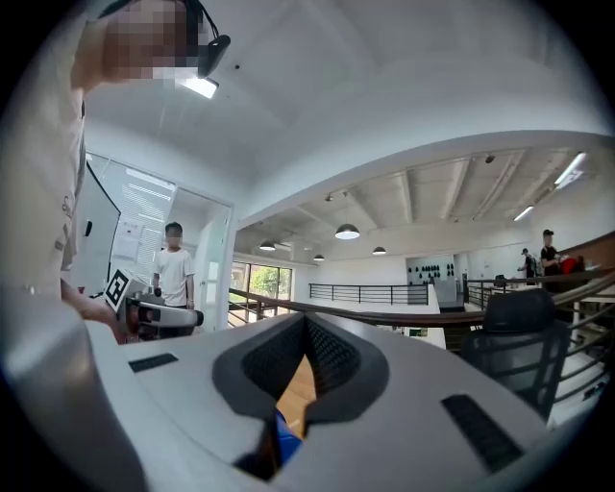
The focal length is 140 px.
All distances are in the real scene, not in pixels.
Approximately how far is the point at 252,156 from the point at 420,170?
3.922m

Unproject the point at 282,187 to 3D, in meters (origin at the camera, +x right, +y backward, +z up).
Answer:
(-0.349, -1.833, 0.721)

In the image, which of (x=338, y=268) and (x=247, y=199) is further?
(x=338, y=268)

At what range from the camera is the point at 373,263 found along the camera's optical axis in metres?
6.477

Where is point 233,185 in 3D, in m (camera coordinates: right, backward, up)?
(-1.388, -2.401, 1.041)

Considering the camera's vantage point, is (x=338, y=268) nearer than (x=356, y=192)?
No

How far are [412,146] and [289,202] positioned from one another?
1419mm

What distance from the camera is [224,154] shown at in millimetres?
2268

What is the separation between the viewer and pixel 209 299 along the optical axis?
1.992 m

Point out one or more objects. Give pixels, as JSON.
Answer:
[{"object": "cup", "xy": [284, 443]}]

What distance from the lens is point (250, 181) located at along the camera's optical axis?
2.700 metres

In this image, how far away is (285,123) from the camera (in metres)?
2.007

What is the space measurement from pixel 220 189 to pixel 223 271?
1.384 meters

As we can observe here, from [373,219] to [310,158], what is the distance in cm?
466.0

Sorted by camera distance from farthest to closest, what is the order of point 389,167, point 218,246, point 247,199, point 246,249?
point 246,249 → point 247,199 → point 218,246 → point 389,167

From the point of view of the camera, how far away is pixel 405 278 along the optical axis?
550.2cm

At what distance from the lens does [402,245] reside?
5706 mm

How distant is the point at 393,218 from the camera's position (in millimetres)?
5318
